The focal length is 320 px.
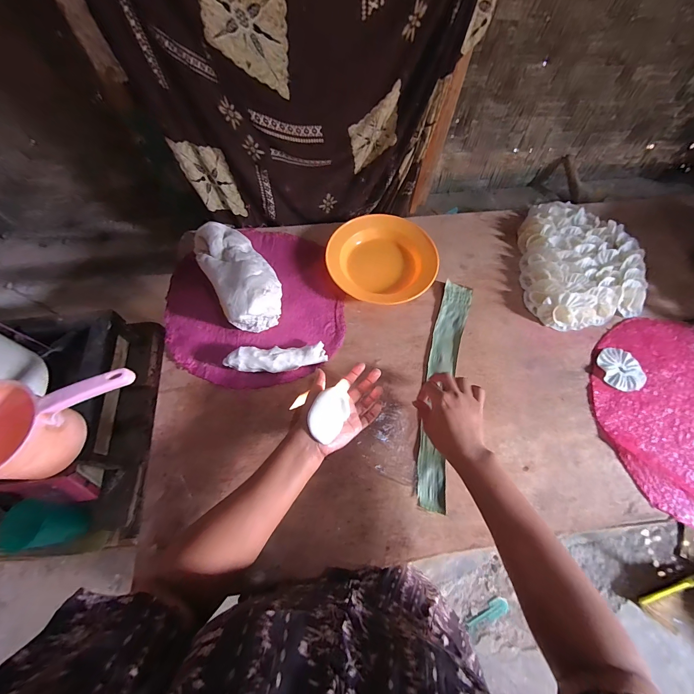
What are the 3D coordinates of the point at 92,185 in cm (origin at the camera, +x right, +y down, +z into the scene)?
(-61.9, -39.4, 77.5)

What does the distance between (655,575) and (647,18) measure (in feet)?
5.62

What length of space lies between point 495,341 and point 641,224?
0.50 meters

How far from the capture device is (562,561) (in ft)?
1.08

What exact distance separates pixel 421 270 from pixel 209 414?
0.47 metres

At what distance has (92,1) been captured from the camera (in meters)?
0.38

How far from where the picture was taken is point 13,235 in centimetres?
80.6

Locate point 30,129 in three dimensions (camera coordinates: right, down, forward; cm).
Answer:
(-63.0, -43.4, 63.3)

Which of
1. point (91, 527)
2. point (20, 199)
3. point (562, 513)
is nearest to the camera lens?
point (562, 513)

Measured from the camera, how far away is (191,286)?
623 mm

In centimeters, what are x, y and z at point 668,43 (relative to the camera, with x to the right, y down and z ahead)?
(64.1, -60.4, 62.8)

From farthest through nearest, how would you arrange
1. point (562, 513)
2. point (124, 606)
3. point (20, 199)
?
point (20, 199) → point (562, 513) → point (124, 606)

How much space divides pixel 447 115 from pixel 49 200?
3.054ft

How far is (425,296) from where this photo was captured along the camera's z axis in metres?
0.64

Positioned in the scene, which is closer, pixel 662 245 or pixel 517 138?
pixel 662 245

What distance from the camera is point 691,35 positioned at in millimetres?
616

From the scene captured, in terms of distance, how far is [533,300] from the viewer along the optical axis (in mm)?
626

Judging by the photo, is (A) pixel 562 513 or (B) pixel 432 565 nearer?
(A) pixel 562 513

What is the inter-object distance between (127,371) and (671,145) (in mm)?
1376

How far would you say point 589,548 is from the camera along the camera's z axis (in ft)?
4.25

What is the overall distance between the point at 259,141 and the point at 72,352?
569 millimetres

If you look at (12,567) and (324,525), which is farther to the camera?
(12,567)

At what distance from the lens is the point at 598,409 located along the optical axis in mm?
549
